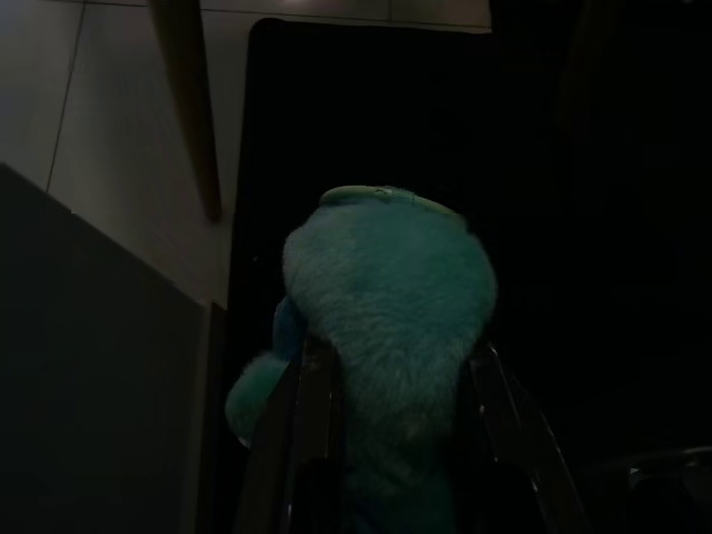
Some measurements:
[INFO] Distance (the fluffy teal keychain pom located at [389, 302], pixel [456, 247]): 21 mm.
[INFO] estimated depth of the fluffy teal keychain pom located at [389, 302]: 88 mm.
[INFO] front-most of pixel [289, 504], pixel [89, 121]: Pixel [289, 504].
[INFO] farthest of pixel [194, 216] and pixel [456, 247]: Pixel [194, 216].
[INFO] pixel [310, 359] range from camera: 86 mm.
[INFO] pixel [424, 345] depth estimate: 85 mm.
[INFO] camera range to pixel [382, 451]: 83 mm.
